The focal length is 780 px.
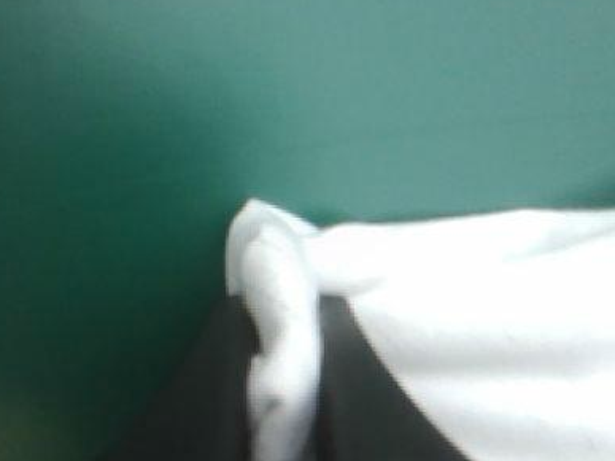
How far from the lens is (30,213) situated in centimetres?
11.8

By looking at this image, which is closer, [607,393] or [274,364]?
[274,364]

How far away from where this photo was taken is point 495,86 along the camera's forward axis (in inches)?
4.97

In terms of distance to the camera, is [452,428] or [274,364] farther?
[452,428]

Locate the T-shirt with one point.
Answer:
[541, 345]

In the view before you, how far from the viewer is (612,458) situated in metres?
0.13

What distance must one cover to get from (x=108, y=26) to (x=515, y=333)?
0.257 ft

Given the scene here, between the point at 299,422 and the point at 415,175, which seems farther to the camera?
the point at 415,175

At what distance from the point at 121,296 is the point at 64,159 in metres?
0.02

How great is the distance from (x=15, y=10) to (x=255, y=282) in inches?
2.13

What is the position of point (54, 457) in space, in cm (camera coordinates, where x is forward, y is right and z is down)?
(12.4, -3.9, 3.4)

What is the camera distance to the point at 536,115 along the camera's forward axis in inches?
5.04

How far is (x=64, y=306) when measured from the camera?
0.12 metres

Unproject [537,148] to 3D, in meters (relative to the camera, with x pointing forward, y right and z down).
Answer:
(0.129, 0.037, -0.013)

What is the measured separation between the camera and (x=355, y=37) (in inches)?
4.79

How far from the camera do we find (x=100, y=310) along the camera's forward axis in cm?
12.2

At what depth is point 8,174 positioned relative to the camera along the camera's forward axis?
0.12 metres
